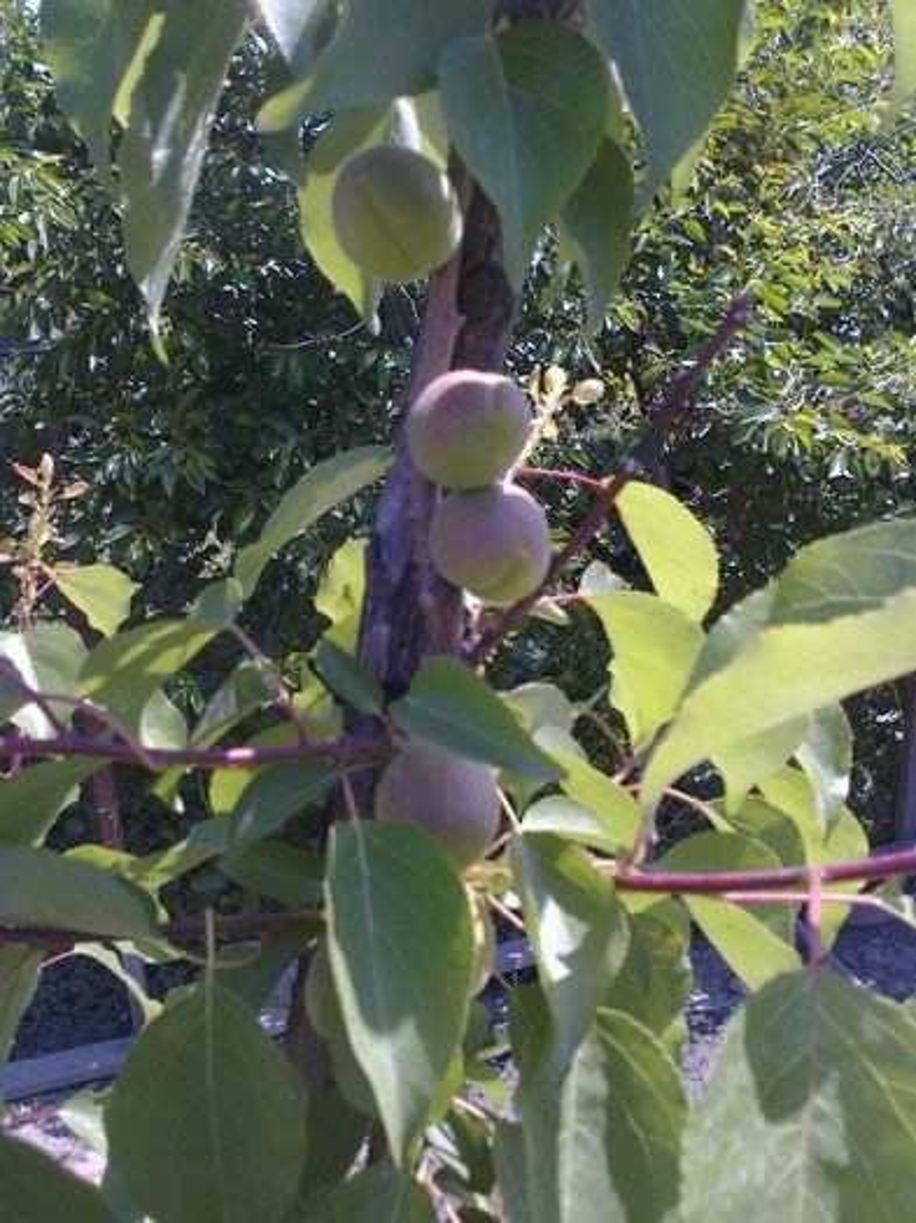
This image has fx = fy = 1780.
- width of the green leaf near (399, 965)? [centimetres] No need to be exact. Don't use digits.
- four centimetres
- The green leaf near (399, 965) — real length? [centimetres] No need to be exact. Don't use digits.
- nine centimetres
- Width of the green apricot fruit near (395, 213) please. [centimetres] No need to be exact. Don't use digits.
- four centimetres
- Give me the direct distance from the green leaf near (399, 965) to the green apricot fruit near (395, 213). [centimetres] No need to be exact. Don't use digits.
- twenty-two centimetres
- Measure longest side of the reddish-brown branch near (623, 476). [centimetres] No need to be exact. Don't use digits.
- twelve centimetres
